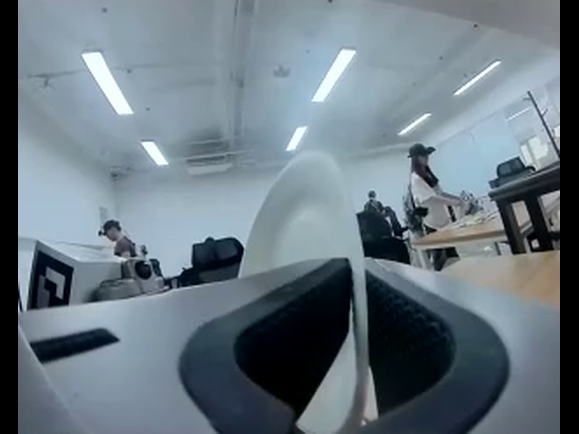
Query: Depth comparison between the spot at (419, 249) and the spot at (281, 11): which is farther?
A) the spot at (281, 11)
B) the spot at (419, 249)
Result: A
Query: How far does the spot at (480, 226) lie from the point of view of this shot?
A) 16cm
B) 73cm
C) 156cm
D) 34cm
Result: C
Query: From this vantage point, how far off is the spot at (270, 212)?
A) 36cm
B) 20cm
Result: B
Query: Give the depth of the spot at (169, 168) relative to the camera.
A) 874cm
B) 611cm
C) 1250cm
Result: B
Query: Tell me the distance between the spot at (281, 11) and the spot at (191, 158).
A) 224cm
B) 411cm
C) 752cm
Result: B
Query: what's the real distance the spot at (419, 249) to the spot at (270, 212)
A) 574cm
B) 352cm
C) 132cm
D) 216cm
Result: D
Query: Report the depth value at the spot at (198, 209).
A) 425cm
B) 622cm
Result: B
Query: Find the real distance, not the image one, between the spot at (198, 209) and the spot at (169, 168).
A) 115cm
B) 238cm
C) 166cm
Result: A
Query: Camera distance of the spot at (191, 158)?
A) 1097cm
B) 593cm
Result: B
